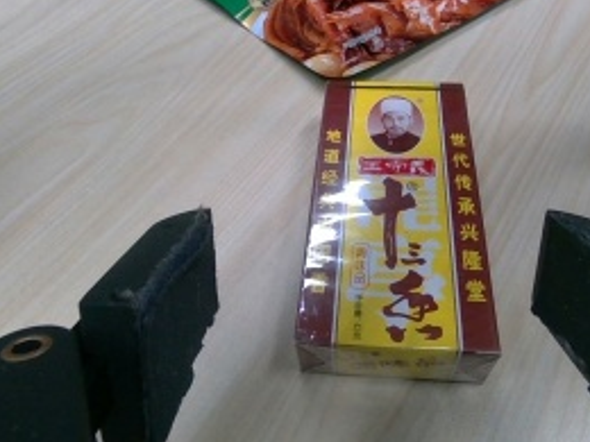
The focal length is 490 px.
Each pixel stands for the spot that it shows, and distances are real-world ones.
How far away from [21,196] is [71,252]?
4.3 centimetres

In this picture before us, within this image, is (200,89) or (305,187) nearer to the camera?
(305,187)

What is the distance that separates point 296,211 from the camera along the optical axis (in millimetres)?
199

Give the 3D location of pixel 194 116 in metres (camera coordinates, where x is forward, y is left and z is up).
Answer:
(0.239, 0.048, 0.050)

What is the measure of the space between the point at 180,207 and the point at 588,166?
173 millimetres

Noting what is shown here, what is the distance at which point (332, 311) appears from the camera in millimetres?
145

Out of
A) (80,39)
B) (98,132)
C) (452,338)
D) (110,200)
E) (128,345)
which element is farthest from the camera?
(80,39)

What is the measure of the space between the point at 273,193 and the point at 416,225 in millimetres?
68

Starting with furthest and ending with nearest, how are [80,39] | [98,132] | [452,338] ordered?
[80,39] → [98,132] → [452,338]

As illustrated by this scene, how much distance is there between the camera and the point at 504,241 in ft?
0.596

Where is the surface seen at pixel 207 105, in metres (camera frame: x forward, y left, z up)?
(0.243, 0.042, 0.057)

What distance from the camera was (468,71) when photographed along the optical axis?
243 millimetres

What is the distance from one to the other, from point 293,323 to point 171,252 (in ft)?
0.319

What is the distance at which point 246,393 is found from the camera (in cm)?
15.8

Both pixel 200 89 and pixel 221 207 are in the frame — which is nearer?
pixel 221 207

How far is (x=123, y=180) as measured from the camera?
0.716 feet

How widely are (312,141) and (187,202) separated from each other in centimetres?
6.1

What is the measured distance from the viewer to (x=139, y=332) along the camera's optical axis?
0.223 ft

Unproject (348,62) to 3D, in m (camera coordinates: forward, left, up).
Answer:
(0.243, -0.027, 0.079)

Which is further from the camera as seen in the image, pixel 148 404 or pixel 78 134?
pixel 78 134

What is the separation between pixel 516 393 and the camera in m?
0.149

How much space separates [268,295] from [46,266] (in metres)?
0.087

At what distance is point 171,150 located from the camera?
0.743 ft
